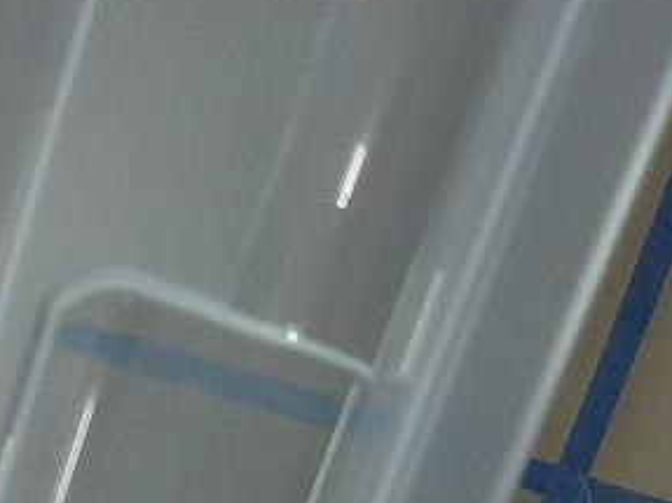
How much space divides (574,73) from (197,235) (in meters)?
0.113

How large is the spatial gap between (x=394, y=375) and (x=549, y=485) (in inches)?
2.30

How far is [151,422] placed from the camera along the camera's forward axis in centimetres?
32.0

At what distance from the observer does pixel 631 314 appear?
30.9 cm

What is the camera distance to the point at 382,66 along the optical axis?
30.0 cm

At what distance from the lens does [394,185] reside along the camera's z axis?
306 mm

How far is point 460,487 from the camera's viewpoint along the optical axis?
1.051 feet

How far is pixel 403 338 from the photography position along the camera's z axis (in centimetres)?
31.3

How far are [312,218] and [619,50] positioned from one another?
3.77 inches

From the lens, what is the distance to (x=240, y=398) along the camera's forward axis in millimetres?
318

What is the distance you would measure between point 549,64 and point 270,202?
0.279 feet

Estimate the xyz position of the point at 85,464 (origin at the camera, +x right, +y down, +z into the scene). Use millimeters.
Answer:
(-73, 63, 322)

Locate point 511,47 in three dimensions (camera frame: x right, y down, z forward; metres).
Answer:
(0.048, -0.055, 0.298)

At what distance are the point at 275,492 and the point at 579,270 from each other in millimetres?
111

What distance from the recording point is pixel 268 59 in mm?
301

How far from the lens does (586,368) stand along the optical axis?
31.3cm

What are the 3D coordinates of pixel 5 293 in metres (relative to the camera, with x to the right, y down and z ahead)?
(-0.092, 0.012, 0.314)

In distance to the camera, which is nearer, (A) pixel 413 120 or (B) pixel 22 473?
(A) pixel 413 120
